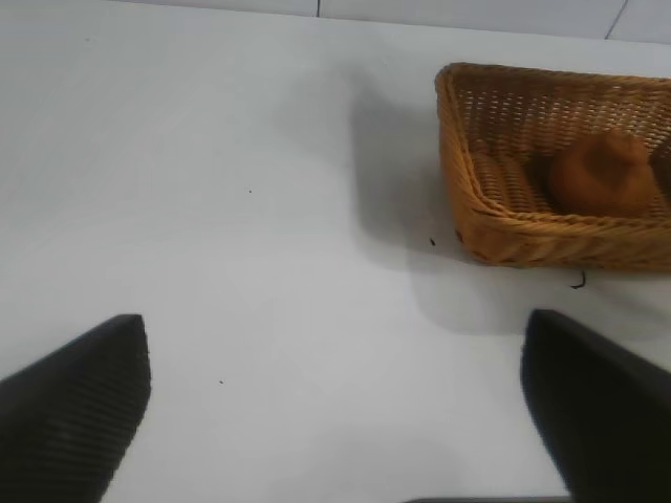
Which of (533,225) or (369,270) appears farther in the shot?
(369,270)

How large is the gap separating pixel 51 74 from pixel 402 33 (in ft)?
1.285

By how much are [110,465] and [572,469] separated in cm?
8.9

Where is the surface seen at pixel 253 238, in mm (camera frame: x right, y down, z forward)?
(-73, 1, 443)

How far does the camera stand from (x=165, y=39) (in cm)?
60.4

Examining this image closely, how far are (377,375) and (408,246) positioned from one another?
0.394ft

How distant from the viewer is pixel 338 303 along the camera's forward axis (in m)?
0.413

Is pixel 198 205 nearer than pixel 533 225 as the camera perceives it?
No

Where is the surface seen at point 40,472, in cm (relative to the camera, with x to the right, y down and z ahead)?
(-4.5, 3.5, 8.2)

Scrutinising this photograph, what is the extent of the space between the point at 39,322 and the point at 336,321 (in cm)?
20.7

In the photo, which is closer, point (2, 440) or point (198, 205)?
point (2, 440)

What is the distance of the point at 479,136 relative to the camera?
0.526 metres

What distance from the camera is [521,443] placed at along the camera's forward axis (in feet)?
1.193

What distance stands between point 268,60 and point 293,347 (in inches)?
13.83

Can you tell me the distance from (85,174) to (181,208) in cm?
9.1

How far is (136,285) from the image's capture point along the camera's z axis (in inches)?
15.91

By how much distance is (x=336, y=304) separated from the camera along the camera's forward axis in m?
0.412

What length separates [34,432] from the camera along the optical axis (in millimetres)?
80

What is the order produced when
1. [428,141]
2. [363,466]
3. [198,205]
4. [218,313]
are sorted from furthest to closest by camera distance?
[428,141], [198,205], [218,313], [363,466]

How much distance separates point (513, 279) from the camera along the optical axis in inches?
17.53

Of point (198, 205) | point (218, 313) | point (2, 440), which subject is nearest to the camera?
point (2, 440)

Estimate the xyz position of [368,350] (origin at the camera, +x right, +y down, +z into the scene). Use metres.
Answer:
(0.019, 0.082, 0.391)

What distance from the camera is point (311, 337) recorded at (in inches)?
15.45
